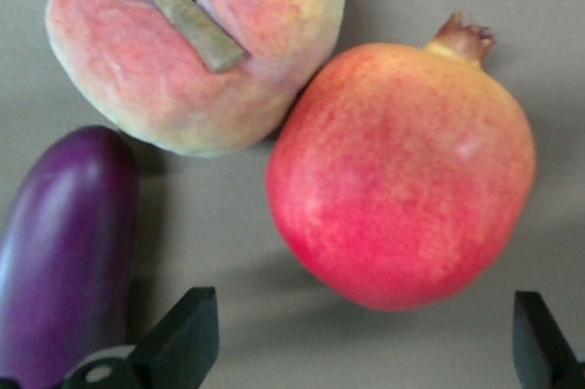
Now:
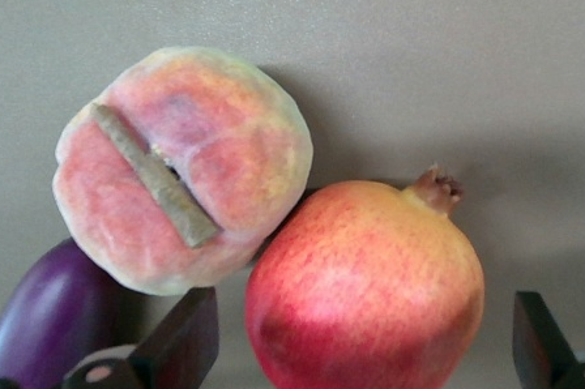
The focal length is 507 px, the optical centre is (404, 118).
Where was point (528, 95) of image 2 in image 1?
out of view
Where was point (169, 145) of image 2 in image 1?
out of view
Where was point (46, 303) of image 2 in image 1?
[57, 196]
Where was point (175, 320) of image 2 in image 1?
on the gripper
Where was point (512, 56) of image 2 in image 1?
out of view
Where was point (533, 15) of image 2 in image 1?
out of view
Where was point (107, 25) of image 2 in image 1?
out of view
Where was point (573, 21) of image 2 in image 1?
out of view
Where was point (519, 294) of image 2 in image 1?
on the gripper
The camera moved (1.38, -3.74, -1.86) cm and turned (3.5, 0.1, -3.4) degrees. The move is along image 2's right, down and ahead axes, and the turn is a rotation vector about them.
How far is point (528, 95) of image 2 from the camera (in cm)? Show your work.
In image 1: out of view, so can't triangulate
Depth by eye ≈ 20.0 cm
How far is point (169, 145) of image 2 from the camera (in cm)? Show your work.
In image 1: out of view, so can't triangulate
Depth by eye ≈ 12.9 cm
